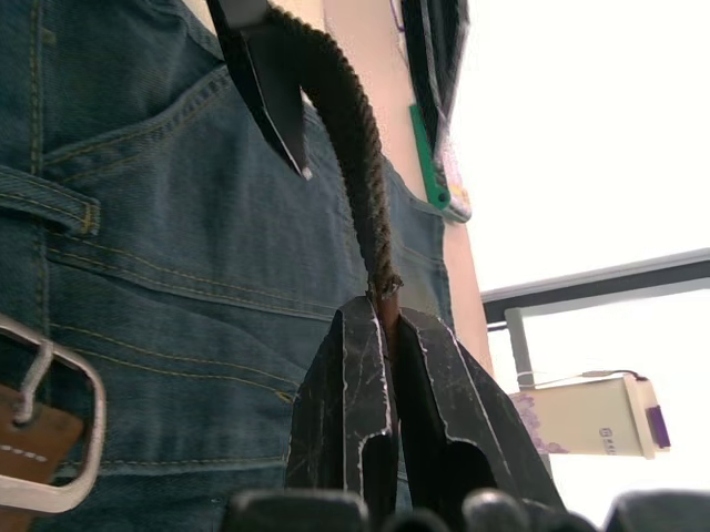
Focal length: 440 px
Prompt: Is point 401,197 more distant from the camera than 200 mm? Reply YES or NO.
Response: YES.

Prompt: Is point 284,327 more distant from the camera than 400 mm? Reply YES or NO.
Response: NO.

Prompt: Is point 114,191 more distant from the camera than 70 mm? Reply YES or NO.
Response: YES.

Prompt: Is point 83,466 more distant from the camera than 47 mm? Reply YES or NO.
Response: YES.

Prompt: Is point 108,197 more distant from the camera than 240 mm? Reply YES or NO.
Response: NO.

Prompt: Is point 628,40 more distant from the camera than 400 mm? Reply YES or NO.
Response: YES.

